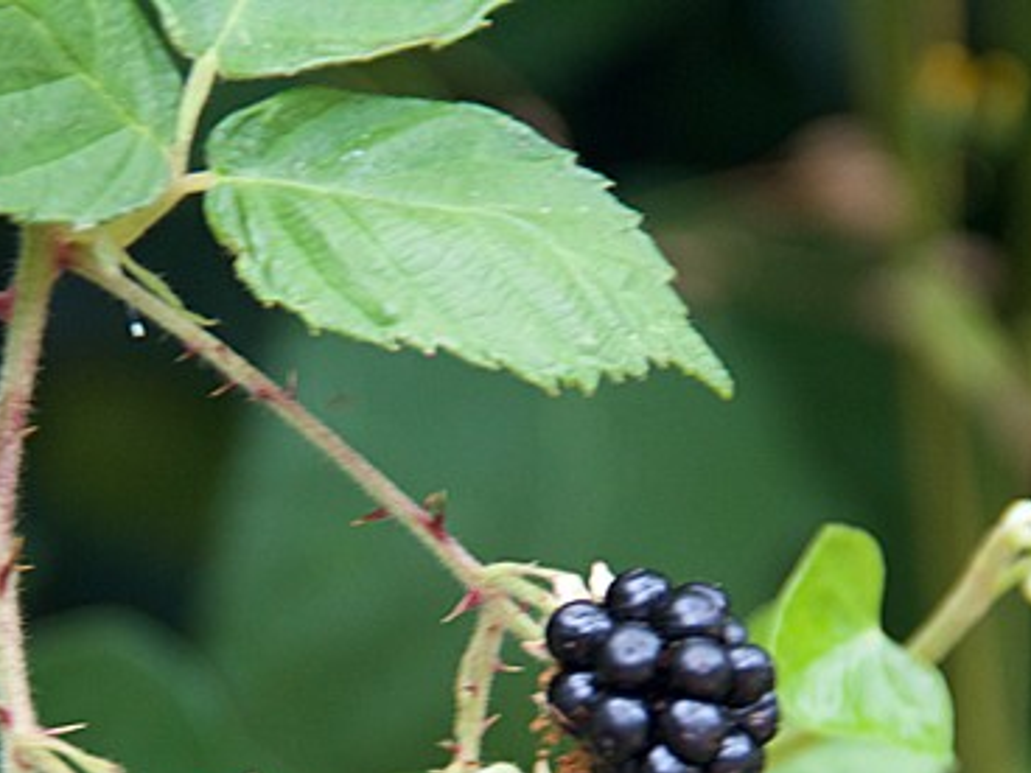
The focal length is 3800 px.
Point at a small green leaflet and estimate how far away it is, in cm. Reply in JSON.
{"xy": [446, 236], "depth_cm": 27.1}
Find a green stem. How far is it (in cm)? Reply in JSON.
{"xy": [18, 673], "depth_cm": 25.9}
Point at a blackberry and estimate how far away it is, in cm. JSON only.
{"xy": [656, 726], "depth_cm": 25.9}
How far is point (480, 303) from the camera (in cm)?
26.7
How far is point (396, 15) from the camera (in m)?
0.273
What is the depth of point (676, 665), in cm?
26.1
